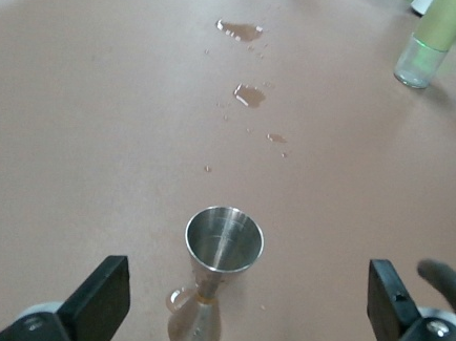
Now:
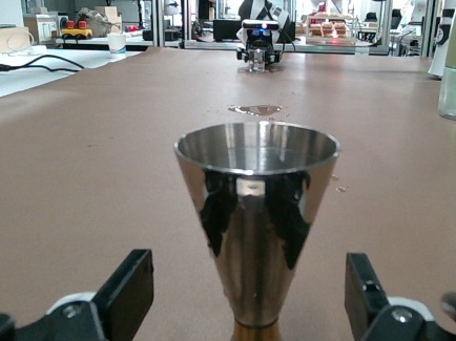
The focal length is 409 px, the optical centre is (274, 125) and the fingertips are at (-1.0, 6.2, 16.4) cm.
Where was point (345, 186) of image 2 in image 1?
[288, 150]
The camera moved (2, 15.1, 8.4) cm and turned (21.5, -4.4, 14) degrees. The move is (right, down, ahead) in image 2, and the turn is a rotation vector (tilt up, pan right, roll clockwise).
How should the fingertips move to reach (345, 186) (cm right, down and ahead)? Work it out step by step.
Match in image 1: (288, 150)
Lens distortion: small
Without the rotation = (288, 150) rotated by (-21.5, 4.4, -14) degrees = (349, 306)
Disparity in y = 306 - 186 = 120 px
Pixels from centre = 306 - 125 = 181 px
Depth = (focal length * move down - pixels from centre * move ahead) / disparity = (409 * 15.1 - 181 * 8.4) / 120 = (6175.9 - 1520.4) / 120 = 4655.5 / 120 = 38.8 cm
Right of the camera = (x - centre x) * depth / focal length = (345 - 274) * 38.8 / 409 = 6.7 cm
Down from the camera = (y - centre y) * depth / focal length = (186 - 125) * 38.8 / 409 = 5.8 cm
From the fingertips = (right, down, depth) - fingertips = (6.7, 5.8, 38.8) - (-1.0, 6.2, 16.4) = (7.7, -0.4, 22.4) cm
If I closed now, would that point be between the fingertips? no
